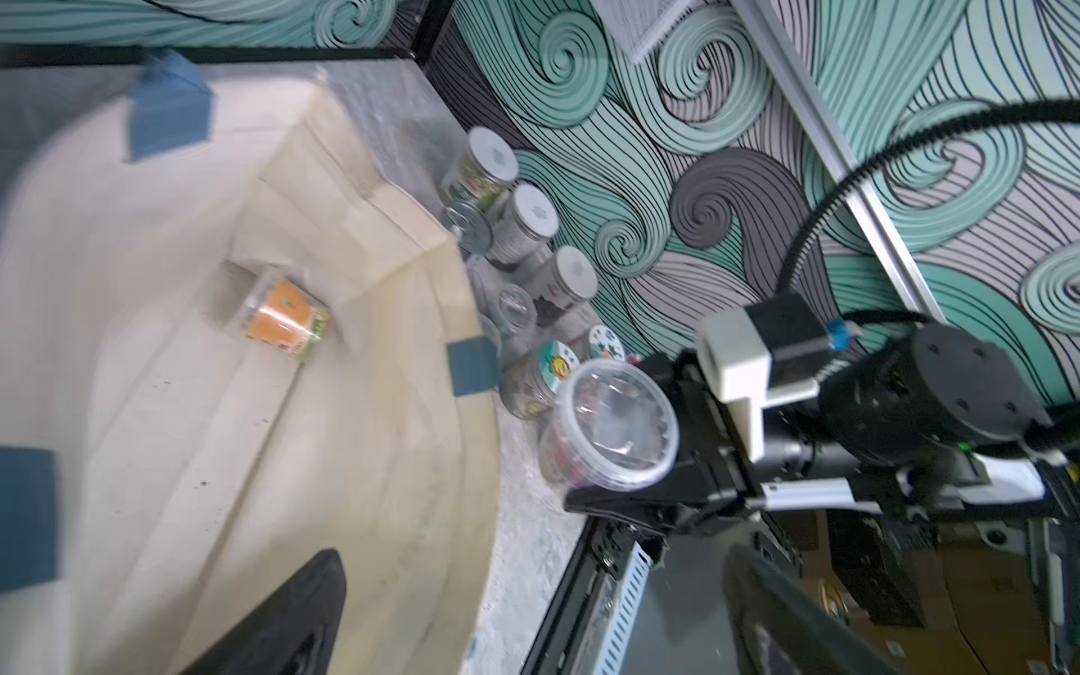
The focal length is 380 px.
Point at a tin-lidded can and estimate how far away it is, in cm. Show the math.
Pixel: (526, 226)
Opposite edges: (500, 219), (546, 243)
Size in pixels = sqrt((546 - 500)^2 + (243 - 219)^2) = 52 px
Physical size ≈ 7.4 cm
Distance from the camera = focal length * physical size / size in pixels = 380 * 7.4 / 52 = 54.1 cm
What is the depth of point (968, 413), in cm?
18.4
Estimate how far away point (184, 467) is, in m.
0.297
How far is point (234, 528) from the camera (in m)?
0.303
